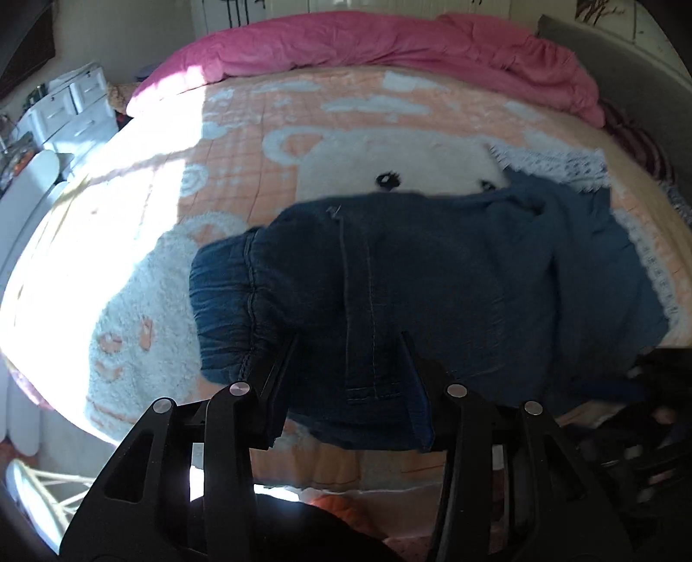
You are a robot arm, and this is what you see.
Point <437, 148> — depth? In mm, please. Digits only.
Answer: 285
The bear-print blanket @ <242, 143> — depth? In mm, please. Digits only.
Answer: 289
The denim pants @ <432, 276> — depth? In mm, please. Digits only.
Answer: 134
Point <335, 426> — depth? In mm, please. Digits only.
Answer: 112
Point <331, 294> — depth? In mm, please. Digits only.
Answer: 121
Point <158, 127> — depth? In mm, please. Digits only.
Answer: 372
